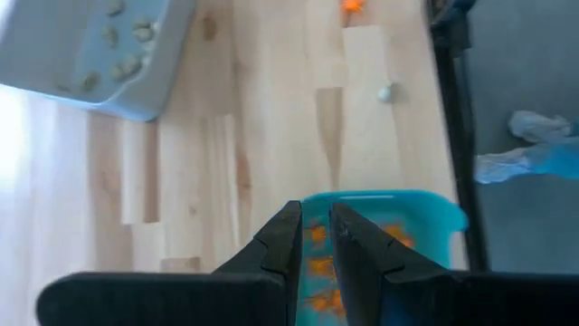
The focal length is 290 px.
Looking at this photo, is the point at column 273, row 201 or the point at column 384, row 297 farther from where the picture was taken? The point at column 273, row 201
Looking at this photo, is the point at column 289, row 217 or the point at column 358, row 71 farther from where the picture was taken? The point at column 358, row 71
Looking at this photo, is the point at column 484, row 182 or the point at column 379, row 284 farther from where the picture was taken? The point at column 484, row 182
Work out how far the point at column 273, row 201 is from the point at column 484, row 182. Roughly 105.1 cm
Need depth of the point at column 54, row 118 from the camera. Roughly 34.7 cm
